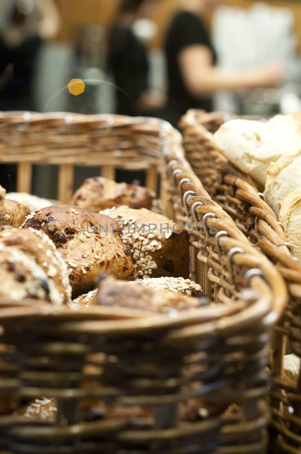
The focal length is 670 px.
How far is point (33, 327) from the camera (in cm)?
42.6
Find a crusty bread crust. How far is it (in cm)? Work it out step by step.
Position in the image: (84, 244)
Endpoints: (40, 210), (131, 278)
Size in pixels = sqrt((131 - 40)^2 + (278 - 210)^2) = 114 px
Actual size: about 9.5 cm
Distance from the camera = focal length * actual size / size in pixels = 670 * 9.5 / 114 = 55.8 cm
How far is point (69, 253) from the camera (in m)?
0.547
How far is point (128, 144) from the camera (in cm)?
75.4
